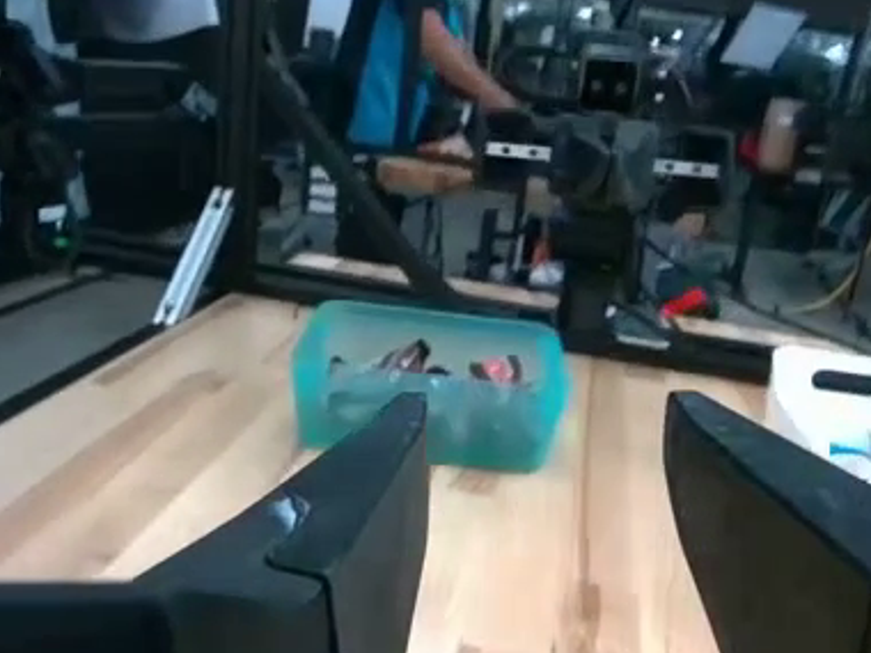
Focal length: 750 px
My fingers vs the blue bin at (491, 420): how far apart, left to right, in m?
Left: 0.014 m.
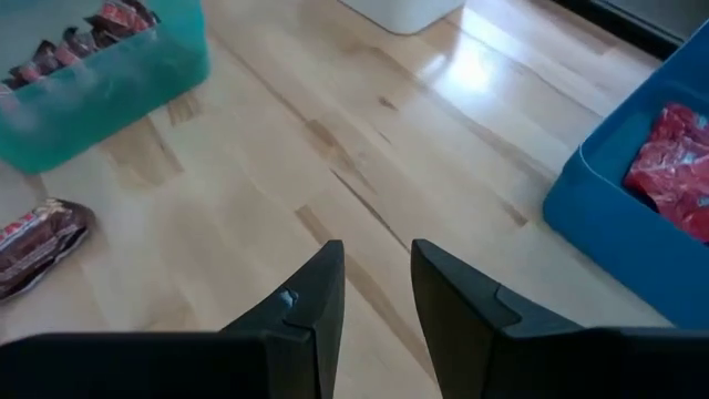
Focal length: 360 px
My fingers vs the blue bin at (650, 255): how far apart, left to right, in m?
Right: 0.162 m.
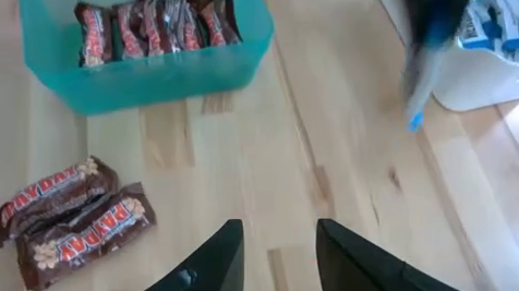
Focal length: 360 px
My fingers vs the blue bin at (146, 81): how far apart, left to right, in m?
Left: 0.098 m.
